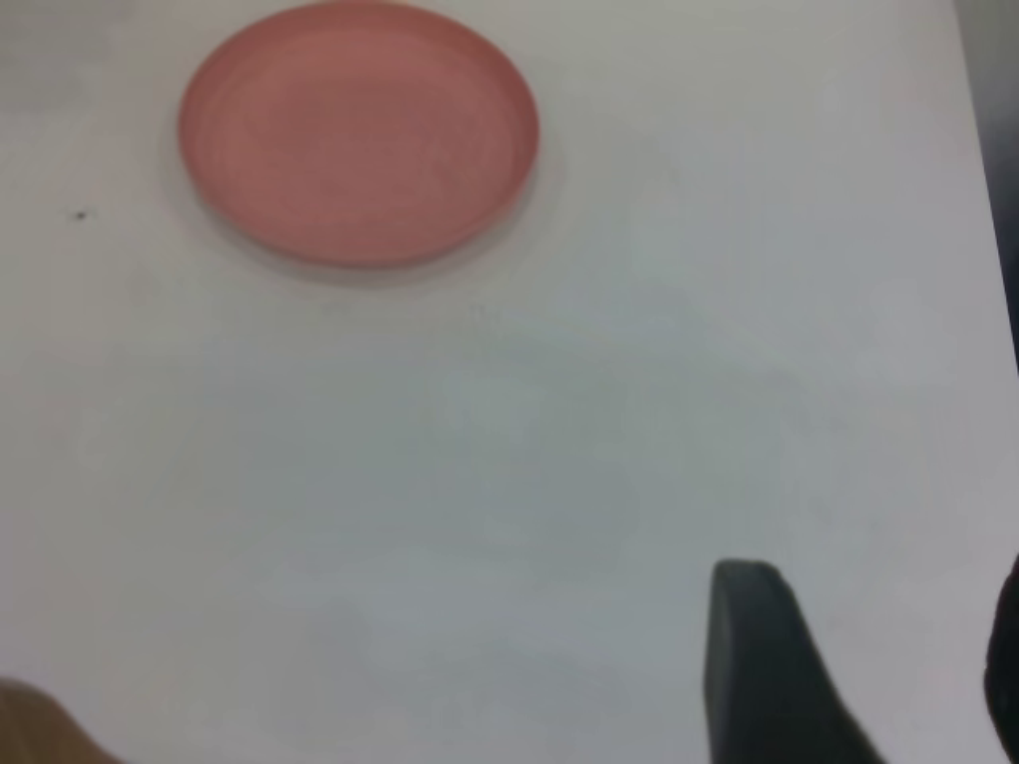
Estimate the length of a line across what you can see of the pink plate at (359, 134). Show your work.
Physical size ≈ 20.2 cm
Edge pixels: (182, 112), (534, 156)
Apparent size = √((534 − 182)² + (156 − 112)²) = 355 px
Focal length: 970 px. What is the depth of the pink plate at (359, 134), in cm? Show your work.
Distance from the camera = focal length × physical size / apparent size = 970 × 20.2 / 355 = 55.2 cm
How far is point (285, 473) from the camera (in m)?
0.461
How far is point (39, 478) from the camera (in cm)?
45.1
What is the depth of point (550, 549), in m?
0.451
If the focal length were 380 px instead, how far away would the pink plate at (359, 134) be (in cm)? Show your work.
Distance from the camera = focal length × physical size / apparent size = 380 × 20.2 / 355 = 21.6 cm
